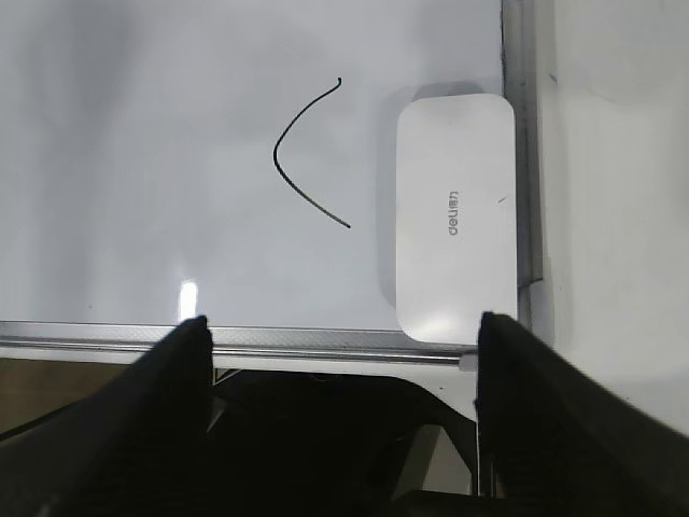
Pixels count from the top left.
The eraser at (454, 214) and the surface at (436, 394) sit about 107mm from each other.
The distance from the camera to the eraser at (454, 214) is 267mm.
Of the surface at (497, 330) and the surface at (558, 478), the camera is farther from the surface at (497, 330).
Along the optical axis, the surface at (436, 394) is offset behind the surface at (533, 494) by 212mm.
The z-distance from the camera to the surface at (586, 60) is 295mm.
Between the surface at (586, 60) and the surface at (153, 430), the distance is 294mm.
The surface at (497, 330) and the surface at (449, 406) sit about 221mm from each other.
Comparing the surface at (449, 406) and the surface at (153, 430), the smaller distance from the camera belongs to the surface at (153, 430).
